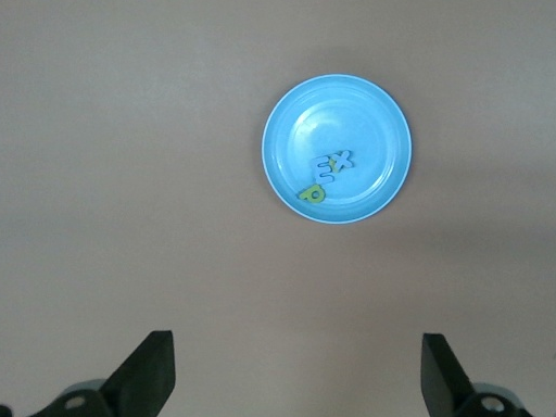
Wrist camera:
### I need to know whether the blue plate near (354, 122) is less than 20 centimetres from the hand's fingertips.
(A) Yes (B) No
B

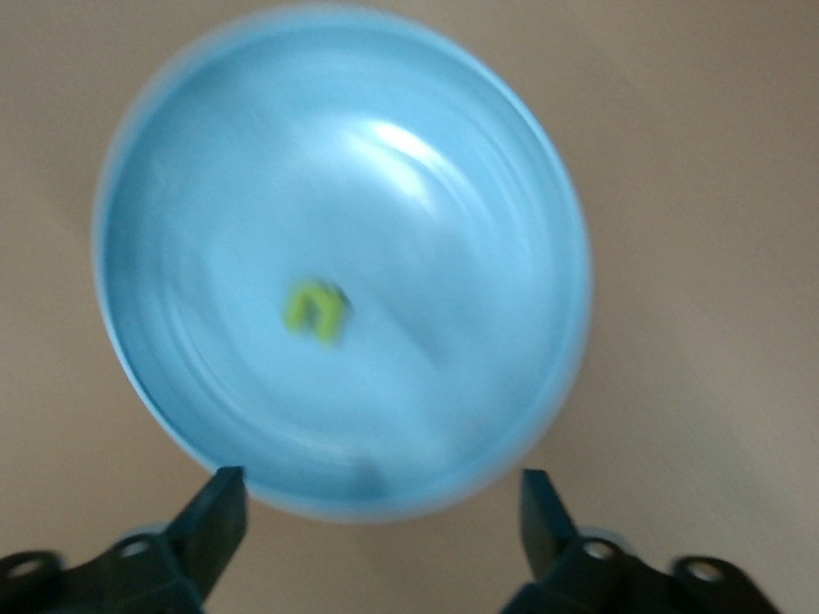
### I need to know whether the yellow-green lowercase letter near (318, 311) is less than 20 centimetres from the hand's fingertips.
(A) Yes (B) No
A

